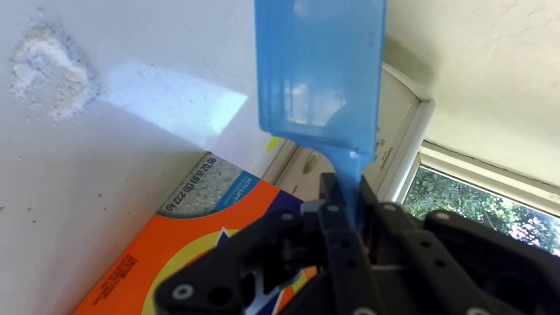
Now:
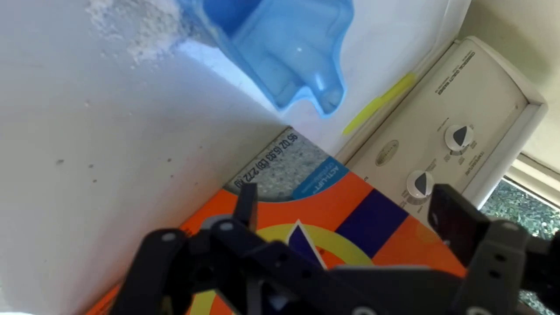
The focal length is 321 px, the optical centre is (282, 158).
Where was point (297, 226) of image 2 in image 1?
[223, 232]
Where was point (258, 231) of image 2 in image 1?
[189, 244]
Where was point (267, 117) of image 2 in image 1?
[186, 147]
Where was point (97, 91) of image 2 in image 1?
[26, 147]
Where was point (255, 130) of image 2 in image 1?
[176, 159]
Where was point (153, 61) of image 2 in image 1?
[71, 117]
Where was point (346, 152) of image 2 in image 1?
[276, 166]
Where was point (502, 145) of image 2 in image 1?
[405, 139]
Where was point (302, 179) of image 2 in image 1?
[223, 193]
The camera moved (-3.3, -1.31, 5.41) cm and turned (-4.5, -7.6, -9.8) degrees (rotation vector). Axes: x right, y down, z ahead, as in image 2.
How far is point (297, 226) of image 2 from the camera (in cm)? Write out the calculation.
Same point in image 1: (223, 232)
Lens distortion: small
Without the rotation = (223, 232) rotated by (4.5, 7.6, 9.8) degrees = (257, 198)
Parallax in x = 257 - 297 = -40 px
Pixels from centre = 257 - 282 = -25 px
Depth = (focal length * move right - pixels from centre * move ahead) / parallax = (321 * (-3.3) - (-25) * 5.41) / (-40) = (-1059.3 - (-135.25)) / (-40) = -924.05 / (-40) = 23.1 cm
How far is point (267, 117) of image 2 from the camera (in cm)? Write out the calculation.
Same point in image 1: (186, 147)
Lens distortion: small
Without the rotation = (186, 147) rotated by (4.5, 7.6, 9.8) degrees = (235, 110)
Parallax in x = 235 - 267 = -32 px
Pixels from centre = 235 - 282 = -47 px
Depth = (focal length * move right - pixels from centre * move ahead) / parallax = (321 * (-3.3) - (-47) * 5.41) / (-32) = (-1059.3 - (-254.27)) / (-32) = -805.03 / (-32) = 25.2 cm
